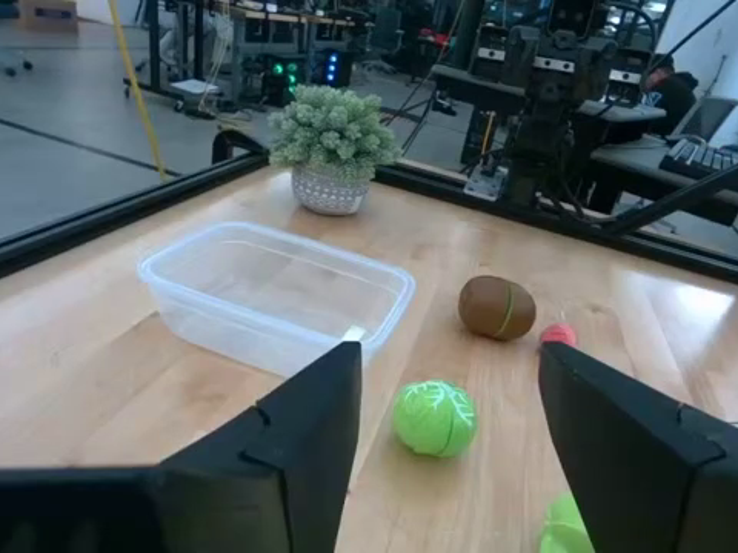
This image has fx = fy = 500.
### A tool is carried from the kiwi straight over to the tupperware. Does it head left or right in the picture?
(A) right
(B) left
B

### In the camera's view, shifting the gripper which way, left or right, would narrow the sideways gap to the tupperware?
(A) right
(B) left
B

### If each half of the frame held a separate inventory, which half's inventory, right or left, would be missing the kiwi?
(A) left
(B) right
A

